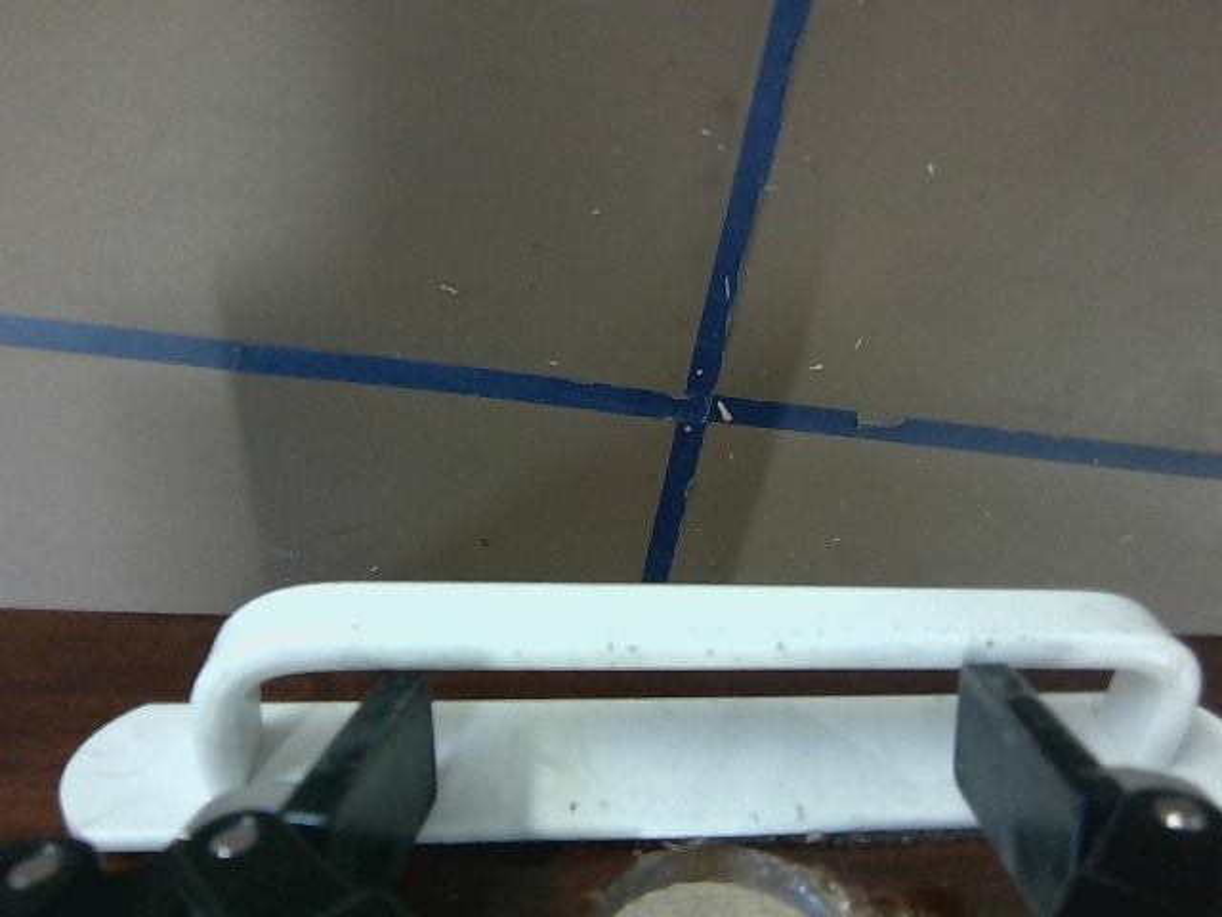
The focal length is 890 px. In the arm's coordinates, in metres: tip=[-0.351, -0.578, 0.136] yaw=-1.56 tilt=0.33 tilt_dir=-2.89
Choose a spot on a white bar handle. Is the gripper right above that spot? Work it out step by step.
White bar handle: pixel (690, 629)
Going straight down, the gripper lands at: (633, 365)
Error right in the image: about -0.002 m
Error up in the image: about 0.018 m (measured parallel to the ground, though from here the point appears below the landing spot)
Image right, in the arm's axes = (cos(yaw), sin(yaw)) = (cos(-1.56), sin(-1.56)) = (0.011, -1.000)
Image up, in the arm's axes = (-sin(yaw), cos(yaw)) = (1.000, 0.011)
Move = error right * image right + error up * image up = -0.002 * (0.011, -1.000) + 0.018 * (1.000, 0.011) = (0.018, 0.002) m
New position = tip + move = (-0.351, -0.578) + (0.018, 0.002) = (-0.333, -0.576) m
Length of the move = sqrt(0.018^2 + 0.002^2) = 0.018 m
Lined up (within 0.02 m)? 0.018 < 0.02, so yes
